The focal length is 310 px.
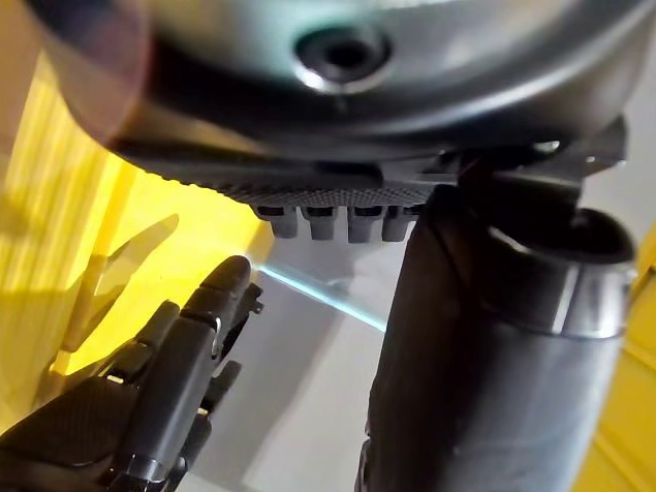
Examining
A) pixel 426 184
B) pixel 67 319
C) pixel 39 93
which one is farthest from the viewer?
pixel 67 319

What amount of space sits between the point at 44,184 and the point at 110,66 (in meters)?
0.098

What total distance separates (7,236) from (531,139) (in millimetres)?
172

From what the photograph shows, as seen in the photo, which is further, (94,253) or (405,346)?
(94,253)

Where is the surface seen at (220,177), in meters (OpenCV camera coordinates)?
(-0.024, -0.015, 0.070)

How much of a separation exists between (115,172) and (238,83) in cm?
9.7

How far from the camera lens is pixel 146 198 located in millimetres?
144

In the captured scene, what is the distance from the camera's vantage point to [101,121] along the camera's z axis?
5.9 cm

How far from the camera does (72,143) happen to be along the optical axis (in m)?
0.116

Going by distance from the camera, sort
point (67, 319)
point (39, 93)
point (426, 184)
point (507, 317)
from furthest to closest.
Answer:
point (67, 319)
point (39, 93)
point (426, 184)
point (507, 317)

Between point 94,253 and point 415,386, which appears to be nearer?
point 415,386

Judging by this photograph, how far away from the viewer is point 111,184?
0.124 metres

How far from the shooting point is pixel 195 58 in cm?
4.9

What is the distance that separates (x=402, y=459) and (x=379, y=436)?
0.43 inches

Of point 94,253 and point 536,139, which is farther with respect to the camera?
point 94,253

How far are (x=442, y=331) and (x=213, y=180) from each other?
0.193 feet

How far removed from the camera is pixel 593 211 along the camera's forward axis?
0.052 m

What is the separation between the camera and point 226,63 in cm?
4.9

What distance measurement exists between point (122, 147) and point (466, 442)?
0.086m

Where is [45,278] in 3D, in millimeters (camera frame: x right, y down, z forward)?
(-118, 14, 134)

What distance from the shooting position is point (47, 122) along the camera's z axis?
112 mm

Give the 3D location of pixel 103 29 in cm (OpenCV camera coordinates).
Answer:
(-3.1, -3.0, 4.6)

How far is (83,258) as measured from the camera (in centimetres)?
13.7
